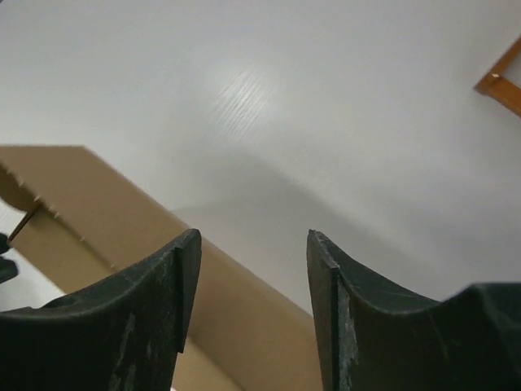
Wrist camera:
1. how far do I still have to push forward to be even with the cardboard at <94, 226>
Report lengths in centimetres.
2.4
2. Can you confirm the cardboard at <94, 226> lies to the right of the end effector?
No
